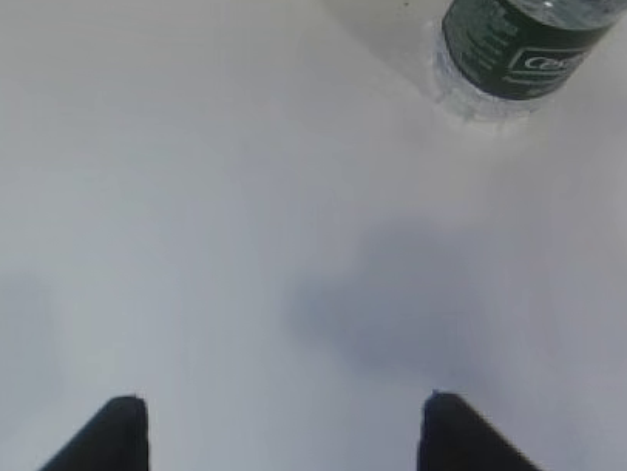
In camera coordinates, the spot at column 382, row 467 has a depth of 0.303m.
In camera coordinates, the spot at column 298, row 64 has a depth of 0.353m.
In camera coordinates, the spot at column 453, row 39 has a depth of 0.325m.
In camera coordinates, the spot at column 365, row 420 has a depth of 0.307m.
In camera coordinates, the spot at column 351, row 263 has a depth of 0.326m.
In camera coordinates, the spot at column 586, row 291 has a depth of 0.335m.
